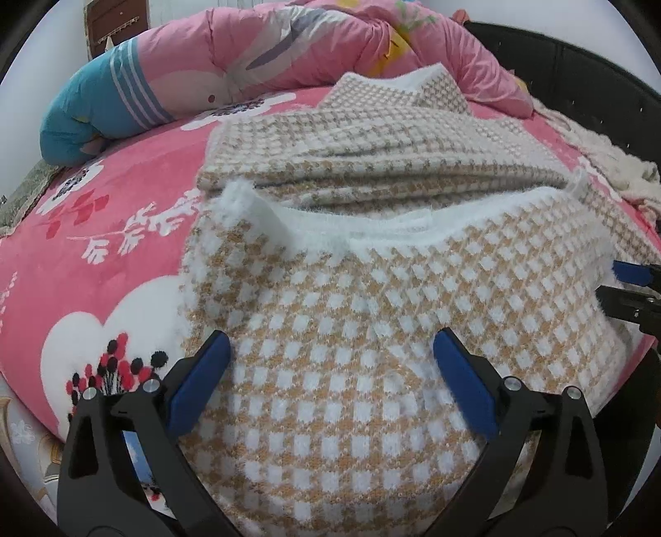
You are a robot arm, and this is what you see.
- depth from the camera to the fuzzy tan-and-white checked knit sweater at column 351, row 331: 5 in
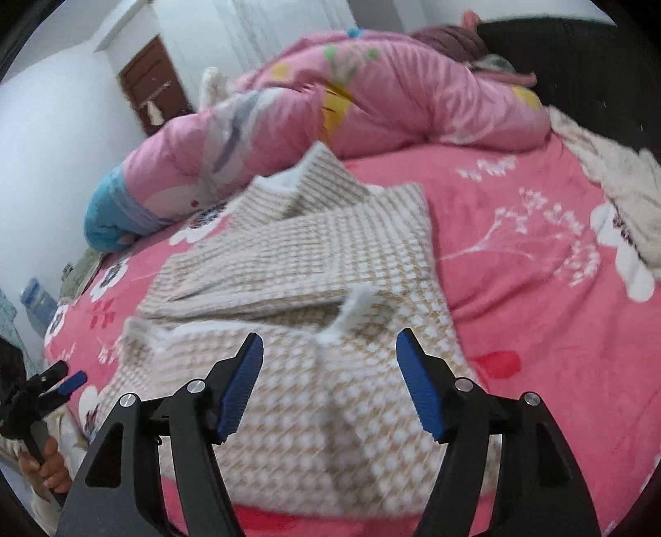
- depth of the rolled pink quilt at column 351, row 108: 19 in
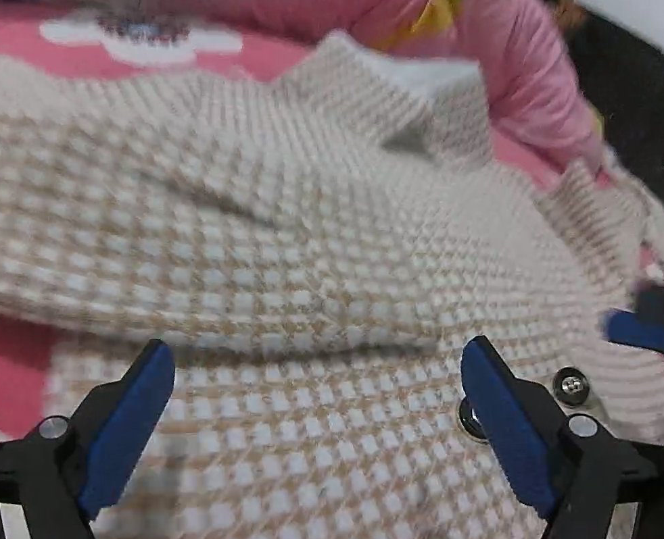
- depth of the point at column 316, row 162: 11 in
